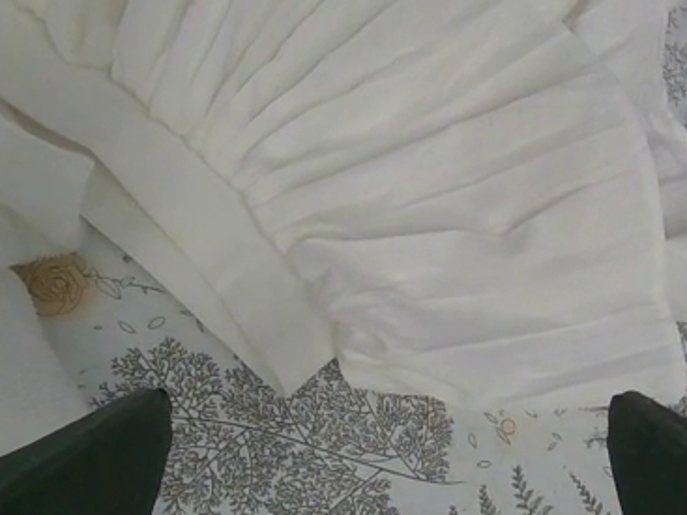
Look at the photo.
How much does the wrist need to advance for the fingertips to be even with the white cloth near (x=367, y=90)?
198 millimeters

which way to nudge the arm for the white cloth near (x=367, y=90), left or right
left

